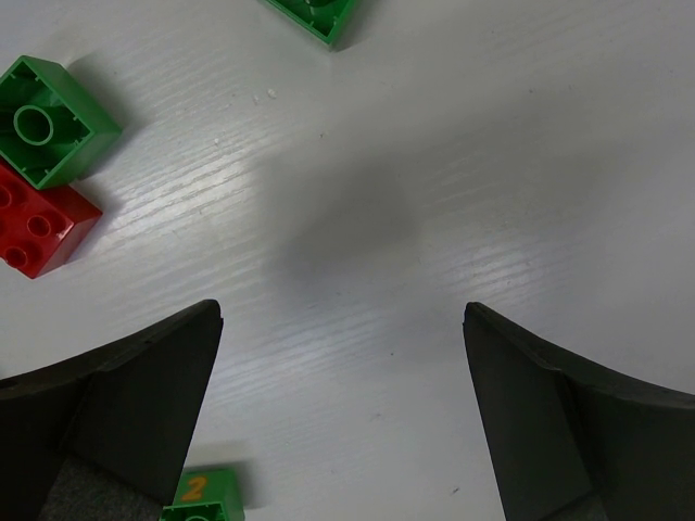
When the dark green lego at <209, 496> is moved to the green brick at <57, 130>, does it go right or left in the photo? Answer: Left
which way does the dark green lego at <209, 496> need to move to get to the red long lego at <45, 225>? left or right? Answer: Left
To get to the red long lego at <45, 225>, what vertical direction in the photo does the dark green lego at <209, 496> need to move in? Answer: Up
